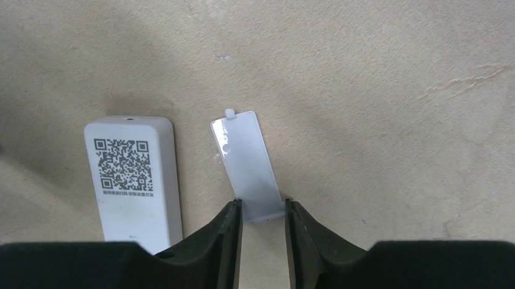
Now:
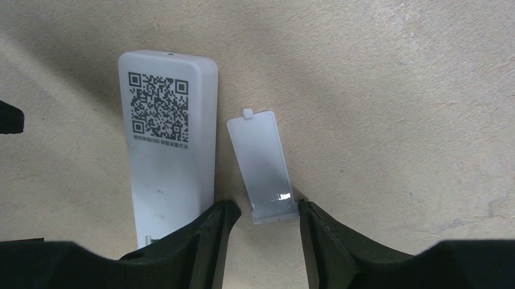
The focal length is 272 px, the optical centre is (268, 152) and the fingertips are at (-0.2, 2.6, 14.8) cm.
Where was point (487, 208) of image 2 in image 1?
[442, 229]
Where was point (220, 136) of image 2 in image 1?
[183, 181]
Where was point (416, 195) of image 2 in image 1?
[369, 222]
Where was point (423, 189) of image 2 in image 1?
[374, 215]
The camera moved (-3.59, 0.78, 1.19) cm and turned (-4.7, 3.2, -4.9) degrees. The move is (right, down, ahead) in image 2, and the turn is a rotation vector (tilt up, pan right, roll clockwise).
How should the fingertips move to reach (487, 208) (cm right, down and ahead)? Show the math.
Same point in image 1: (442, 229)
Lens distortion: small
With the camera's turn undone = (442, 229) rotated by (4.7, -3.2, 4.9) degrees = (412, 216)
Disparity in x = 412 − 487 = -75 px
Pixels from centre = 412 − 268 = 144 px
Depth = (focal length × move right − pixels from centre × move ahead) / disparity = (272 × (-3.59) − 144 × 1.19) / (-75) = (-976.48 − 171.36) / (-75) = -1147.84 / (-75) = 15.3 cm
Right of the camera ≈ 12.5 cm
Down from the camera ≈ 3.2 cm
Offset = (right, down, depth) − fingertips = (12.5, 3.2, 15.3) − (-0.2, 2.6, 14.8) = (12.7, 0.6, 0.5) cm
Between the fingers? no
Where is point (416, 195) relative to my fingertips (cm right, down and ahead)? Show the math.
Same point in image 1: (369, 222)
Lens distortion: small
With the camera's turn undone = (369, 222) rotated by (4.7, -3.2, 4.9) degrees = (345, 205)
Disparity in x = 345 − 416 = -71 px
Pixels from centre = 345 − 268 = 77 px
Depth = (focal length × move right − pixels from centre × move ahead) / disparity = (272 × (-3.59) − 77 × 1.19) / (-71) = (-976.48 − 91.63) / (-71) = -1068.11 / (-71) = 15.0 cm
Right of the camera = (x − centre x) × depth / focal length = (416 − 268) × 15.0 / 272 = 8.2 cm
Down from the camera = (y − centre y) × depth / focal length = (195 − 152) × 15.0 / 272 = 2.4 cm
Offset = (right, down, depth) − fingertips = (8.2, 2.4, 15.0) − (-0.2, 2.6, 14.8) = (8.4, -0.2, 0.2) cm
Between the fingers? no
